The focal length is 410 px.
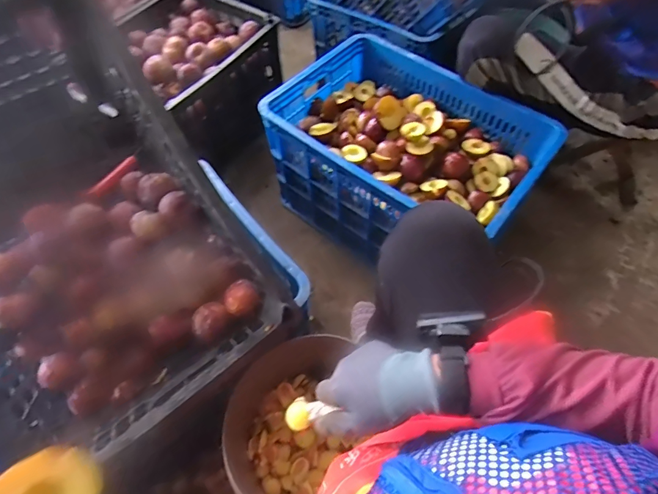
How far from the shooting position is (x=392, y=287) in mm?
543

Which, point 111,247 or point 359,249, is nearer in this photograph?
point 111,247

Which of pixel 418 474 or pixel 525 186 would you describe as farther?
pixel 525 186

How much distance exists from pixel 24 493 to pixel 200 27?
1.072 metres

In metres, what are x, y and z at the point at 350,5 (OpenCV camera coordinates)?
(0.057, -0.619, 1.051)

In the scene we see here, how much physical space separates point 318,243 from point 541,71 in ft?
2.029

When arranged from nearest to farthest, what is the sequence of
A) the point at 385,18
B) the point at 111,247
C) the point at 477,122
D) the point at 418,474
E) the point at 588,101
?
the point at 418,474 → the point at 111,247 → the point at 588,101 → the point at 477,122 → the point at 385,18

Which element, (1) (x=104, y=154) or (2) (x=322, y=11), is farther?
(2) (x=322, y=11)

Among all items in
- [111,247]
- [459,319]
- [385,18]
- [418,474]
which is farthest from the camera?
[385,18]

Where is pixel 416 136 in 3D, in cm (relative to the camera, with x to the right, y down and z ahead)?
(18.2, -22.6, 83.2)

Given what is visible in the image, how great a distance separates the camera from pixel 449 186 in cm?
81.5

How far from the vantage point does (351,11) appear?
41.11 inches

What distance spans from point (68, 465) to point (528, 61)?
2.998 ft

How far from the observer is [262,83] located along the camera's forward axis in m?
1.212

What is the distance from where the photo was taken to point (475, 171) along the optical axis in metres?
0.858

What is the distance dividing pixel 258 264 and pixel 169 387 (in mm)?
222

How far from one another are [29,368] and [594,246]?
1.328m

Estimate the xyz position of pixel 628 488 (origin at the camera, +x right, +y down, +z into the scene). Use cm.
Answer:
(15.7, 12.7, 20.8)

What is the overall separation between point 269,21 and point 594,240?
3.532ft

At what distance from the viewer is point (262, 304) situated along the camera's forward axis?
621 millimetres

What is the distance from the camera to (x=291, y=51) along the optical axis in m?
1.655

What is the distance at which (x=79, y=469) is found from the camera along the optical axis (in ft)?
1.025

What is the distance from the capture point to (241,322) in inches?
24.19
